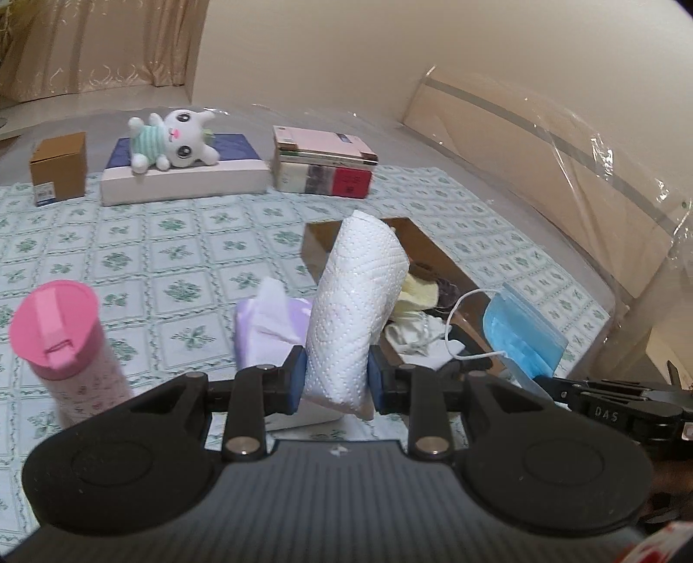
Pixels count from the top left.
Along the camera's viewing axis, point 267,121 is 112.7 cm out.
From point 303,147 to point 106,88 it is 176.7 cm.
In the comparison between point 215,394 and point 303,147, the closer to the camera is point 215,394.
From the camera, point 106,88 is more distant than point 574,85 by 44.0 cm.
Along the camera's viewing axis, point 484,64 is 128.6 cm out.
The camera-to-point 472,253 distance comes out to 70.4 cm.
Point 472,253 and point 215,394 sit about 71.3 cm from each other.
